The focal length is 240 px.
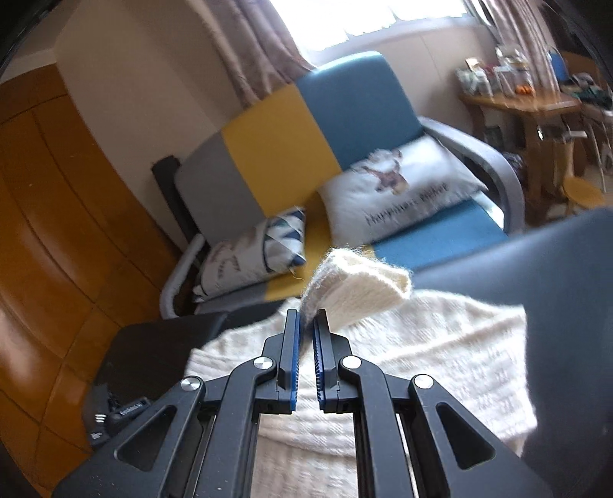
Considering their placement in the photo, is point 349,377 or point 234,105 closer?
point 349,377

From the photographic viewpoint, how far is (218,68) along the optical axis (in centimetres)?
83.5

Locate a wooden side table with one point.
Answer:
(524, 100)

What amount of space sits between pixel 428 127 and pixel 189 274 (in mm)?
1141

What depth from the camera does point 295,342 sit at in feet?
0.316

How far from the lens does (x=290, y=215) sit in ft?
2.912

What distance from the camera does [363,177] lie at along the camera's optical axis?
0.715 meters

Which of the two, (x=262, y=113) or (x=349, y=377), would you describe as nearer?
(x=349, y=377)

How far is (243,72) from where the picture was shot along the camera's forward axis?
0.782 m

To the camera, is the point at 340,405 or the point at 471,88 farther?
the point at 471,88

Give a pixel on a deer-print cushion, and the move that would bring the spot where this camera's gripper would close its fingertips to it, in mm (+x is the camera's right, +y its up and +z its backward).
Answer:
(398, 192), offset (281, 224, -505)

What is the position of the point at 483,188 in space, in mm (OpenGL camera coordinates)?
(549, 204, -537)

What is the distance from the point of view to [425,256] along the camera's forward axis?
0.542 meters

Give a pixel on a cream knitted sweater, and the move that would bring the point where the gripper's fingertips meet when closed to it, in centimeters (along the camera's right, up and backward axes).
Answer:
[421, 353], offset (12.3, -6.4, -7.9)

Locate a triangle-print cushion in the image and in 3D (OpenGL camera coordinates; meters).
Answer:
(253, 257), at (-0.165, -0.004, -0.790)

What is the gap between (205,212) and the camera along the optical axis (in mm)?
1038

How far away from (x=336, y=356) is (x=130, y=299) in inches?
57.54

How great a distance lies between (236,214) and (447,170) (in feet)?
2.780

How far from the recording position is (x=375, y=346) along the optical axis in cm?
25.0

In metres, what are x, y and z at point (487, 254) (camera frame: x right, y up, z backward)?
(0.259, 0.002, -0.256)

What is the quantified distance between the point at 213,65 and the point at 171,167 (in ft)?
1.921
